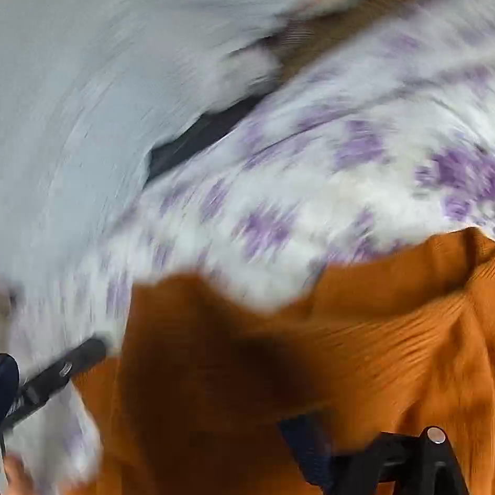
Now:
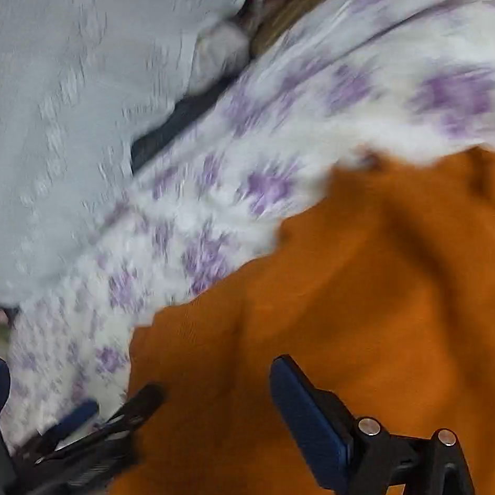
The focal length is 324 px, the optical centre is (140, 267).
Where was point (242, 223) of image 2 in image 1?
[235, 261]
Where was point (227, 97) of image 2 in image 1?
[246, 124]
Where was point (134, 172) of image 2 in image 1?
[149, 180]
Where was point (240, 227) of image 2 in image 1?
[232, 264]
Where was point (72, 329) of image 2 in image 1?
[68, 324]
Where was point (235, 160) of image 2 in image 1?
[240, 193]
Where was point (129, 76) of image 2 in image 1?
[153, 86]
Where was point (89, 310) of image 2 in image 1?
[86, 309]
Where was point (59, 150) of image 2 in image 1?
[77, 148]
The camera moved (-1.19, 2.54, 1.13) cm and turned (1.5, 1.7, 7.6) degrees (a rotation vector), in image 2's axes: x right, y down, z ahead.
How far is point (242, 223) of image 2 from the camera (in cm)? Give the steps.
Match in image 1: (235, 261)
Lens distortion: small
Corrected for the turn = (235, 261) rotated by (-1.5, -1.7, -7.6) degrees = (224, 258)
Disparity in y = 258 - 223 = 35 px
Pixels from centre = 258 - 267 = -9 px
Depth = (focal length * move down - pixels from centre * move ahead) / disparity = (324 * 2.54 - (-9) * 1.13) / 35 = (822.96 - (-10.17)) / 35 = 833.13 / 35 = 23.8 cm
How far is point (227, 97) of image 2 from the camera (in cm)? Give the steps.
Match in image 1: (246, 124)
Lens distortion: too large to triangulate
Estimated depth ~ 28.1 cm
